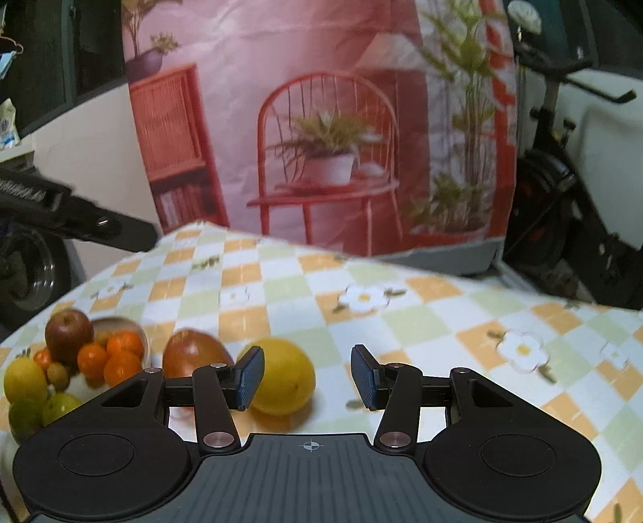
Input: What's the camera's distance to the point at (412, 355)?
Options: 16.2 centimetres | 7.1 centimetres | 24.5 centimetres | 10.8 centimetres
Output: 24.5 centimetres
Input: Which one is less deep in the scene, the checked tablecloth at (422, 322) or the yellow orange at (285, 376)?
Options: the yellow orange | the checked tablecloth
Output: the yellow orange
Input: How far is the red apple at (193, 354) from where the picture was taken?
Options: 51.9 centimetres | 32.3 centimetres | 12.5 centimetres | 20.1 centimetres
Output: 20.1 centimetres
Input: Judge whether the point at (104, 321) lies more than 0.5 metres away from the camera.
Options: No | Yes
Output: No
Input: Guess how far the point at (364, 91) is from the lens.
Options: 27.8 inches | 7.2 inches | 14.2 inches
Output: 27.8 inches
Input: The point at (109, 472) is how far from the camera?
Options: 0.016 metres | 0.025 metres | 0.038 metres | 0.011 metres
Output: 0.038 metres
